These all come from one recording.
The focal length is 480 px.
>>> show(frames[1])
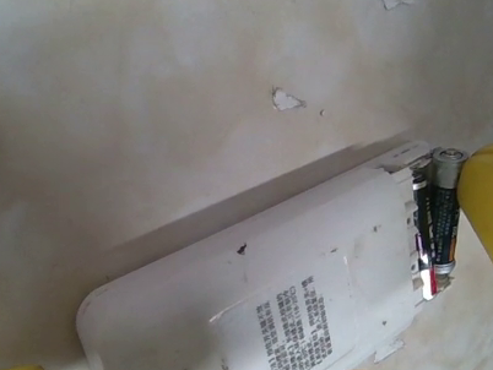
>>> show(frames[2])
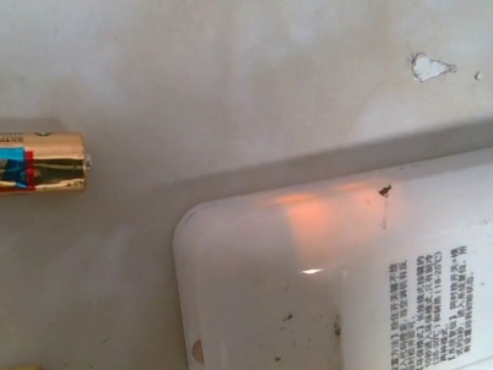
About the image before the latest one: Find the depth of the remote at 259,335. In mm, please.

115mm

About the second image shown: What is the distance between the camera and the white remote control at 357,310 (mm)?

93mm

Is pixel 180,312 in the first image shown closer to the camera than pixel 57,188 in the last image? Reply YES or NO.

NO

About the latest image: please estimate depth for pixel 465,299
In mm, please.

103mm

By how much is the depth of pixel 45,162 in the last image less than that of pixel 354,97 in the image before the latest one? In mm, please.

78mm

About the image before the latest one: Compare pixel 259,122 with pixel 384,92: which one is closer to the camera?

pixel 259,122

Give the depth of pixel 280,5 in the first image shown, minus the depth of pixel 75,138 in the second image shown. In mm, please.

55mm

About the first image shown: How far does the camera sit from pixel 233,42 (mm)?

123mm

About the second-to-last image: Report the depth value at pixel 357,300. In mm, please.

134mm

